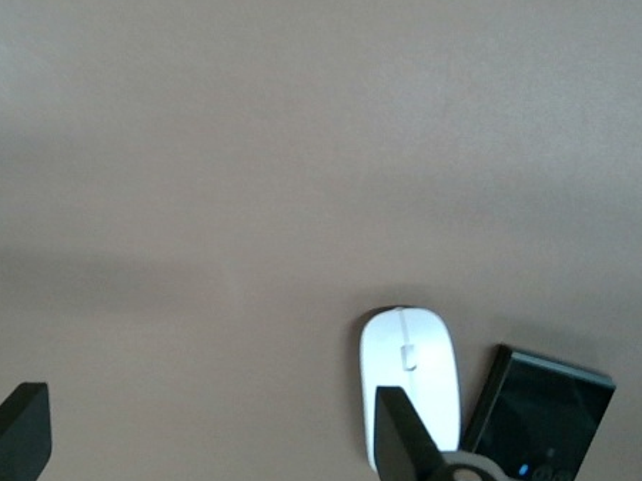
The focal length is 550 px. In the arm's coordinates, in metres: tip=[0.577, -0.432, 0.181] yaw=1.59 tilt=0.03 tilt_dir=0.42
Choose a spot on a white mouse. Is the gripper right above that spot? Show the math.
White mouse: pixel (405, 343)
Where the gripper would land: (227, 274)
Offset right in the image: about 0.105 m
Offset up in the image: about -0.039 m
Image right, in the arm's axes = (cos(yaw), sin(yaw)) = (cos(1.59), sin(1.59)) = (-0.019, 1.000)
Image up, in the arm's axes = (-sin(yaw), cos(yaw)) = (-1.000, -0.019)
Move = offset right * image right + offset up * image up = 0.105 * (-0.019, 1.000) + (-0.039) * (-1.000, -0.019) = (0.037, 0.106) m
Target = tip + move = (0.577, -0.432) + (0.037, 0.106) = (0.614, -0.326) m
Length of the move = sqrt(0.037^2 + 0.106^2) = 0.112 m
Lined up (within 0.02 m)? 0.112 >= 0.02, so no
